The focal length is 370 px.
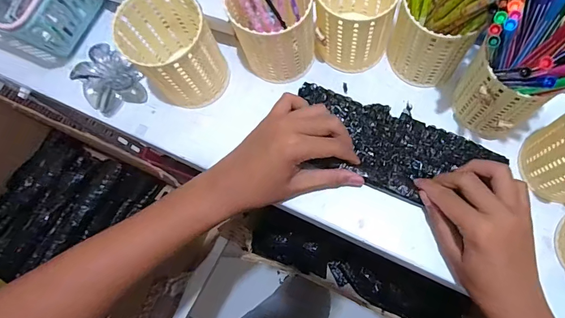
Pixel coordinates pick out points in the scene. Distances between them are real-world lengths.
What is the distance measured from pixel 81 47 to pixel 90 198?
35.2 centimetres

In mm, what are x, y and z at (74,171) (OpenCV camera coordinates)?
(-392, 26, 768)

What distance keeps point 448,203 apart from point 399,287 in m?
0.47

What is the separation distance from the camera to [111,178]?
0.75 metres

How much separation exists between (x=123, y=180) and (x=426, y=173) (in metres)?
0.60

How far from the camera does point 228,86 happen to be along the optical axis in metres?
0.45

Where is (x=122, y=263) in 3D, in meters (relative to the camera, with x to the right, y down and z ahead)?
(-0.139, 0.094, 0.347)

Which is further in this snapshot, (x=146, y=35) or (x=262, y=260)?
(x=262, y=260)

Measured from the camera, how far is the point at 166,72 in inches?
14.64

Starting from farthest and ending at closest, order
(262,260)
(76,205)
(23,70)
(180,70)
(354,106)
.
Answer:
(76,205), (262,260), (23,70), (354,106), (180,70)

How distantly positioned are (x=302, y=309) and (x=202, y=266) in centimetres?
22.1

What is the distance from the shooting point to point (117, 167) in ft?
2.45

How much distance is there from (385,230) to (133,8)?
1.968ft

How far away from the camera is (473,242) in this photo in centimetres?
30.5

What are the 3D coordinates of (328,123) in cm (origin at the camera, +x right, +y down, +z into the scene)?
(4.8, -3.5, 36.9)

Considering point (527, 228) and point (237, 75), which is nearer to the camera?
point (527, 228)

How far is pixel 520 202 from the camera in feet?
1.05

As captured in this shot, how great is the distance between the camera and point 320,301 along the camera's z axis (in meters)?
0.76

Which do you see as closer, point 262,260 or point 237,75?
point 237,75

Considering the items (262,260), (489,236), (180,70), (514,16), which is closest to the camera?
(514,16)

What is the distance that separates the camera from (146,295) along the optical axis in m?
0.61

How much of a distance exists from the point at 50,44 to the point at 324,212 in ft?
1.73

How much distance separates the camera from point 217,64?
413 millimetres
